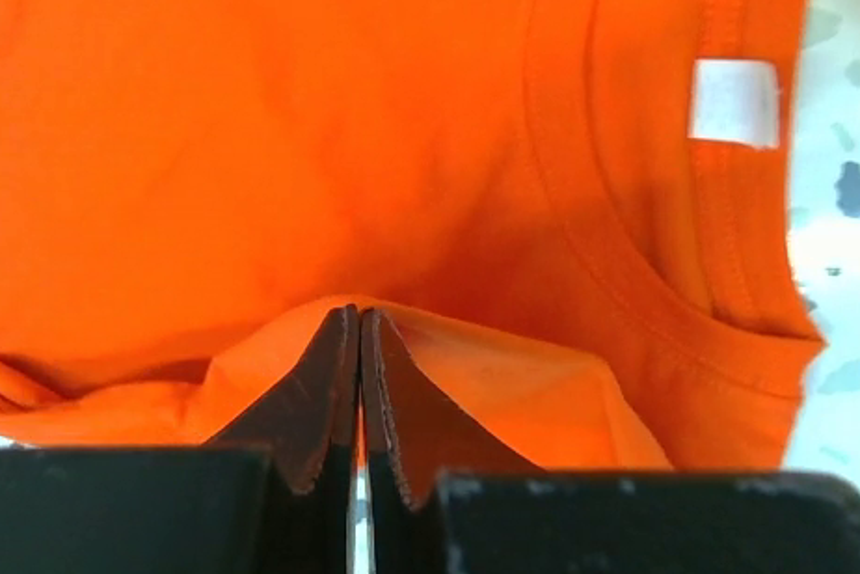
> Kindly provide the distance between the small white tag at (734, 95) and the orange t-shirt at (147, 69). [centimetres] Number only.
21.9
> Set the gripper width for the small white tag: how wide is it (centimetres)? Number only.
2.7
